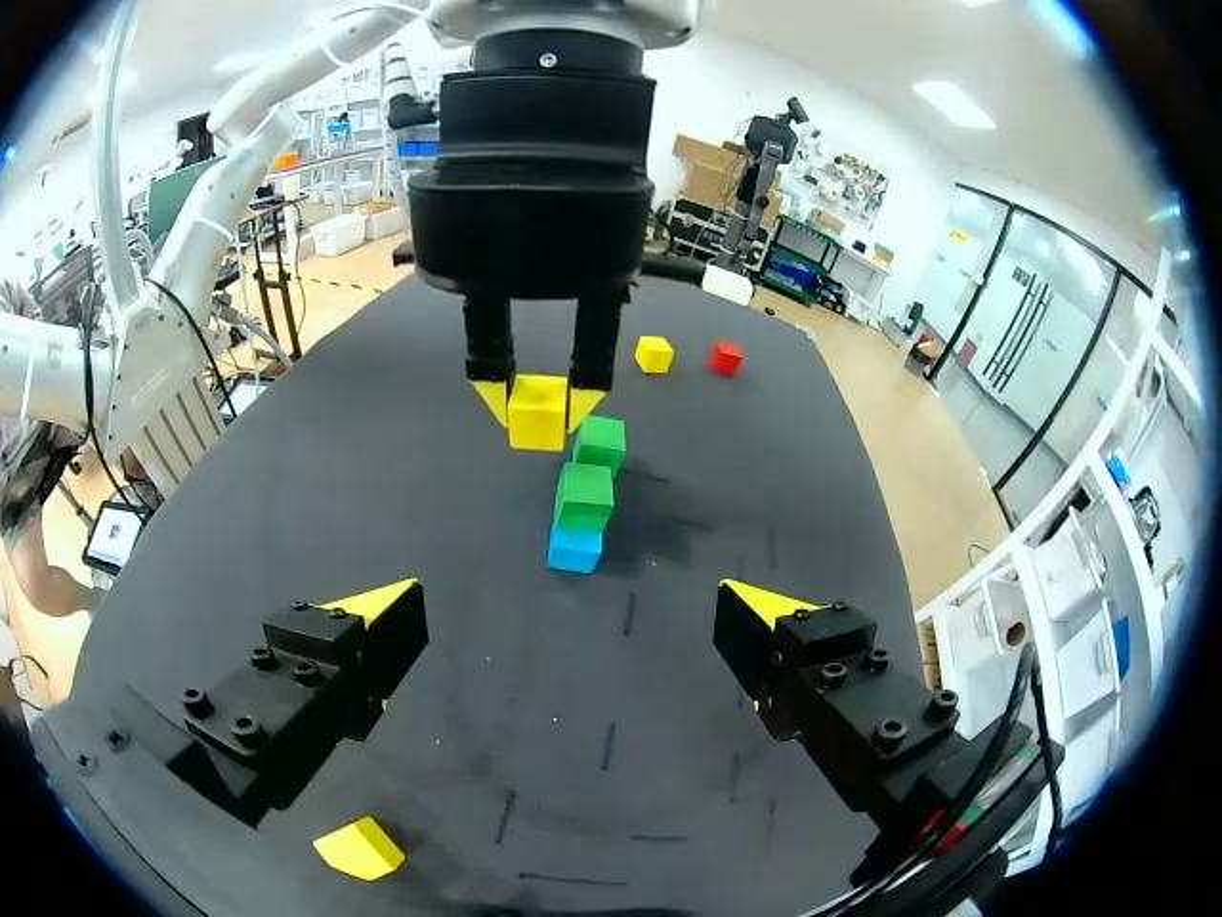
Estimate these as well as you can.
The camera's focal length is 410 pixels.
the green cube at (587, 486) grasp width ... 3.3 centimeters
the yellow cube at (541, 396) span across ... 3.0 centimeters
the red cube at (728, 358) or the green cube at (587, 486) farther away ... The red cube
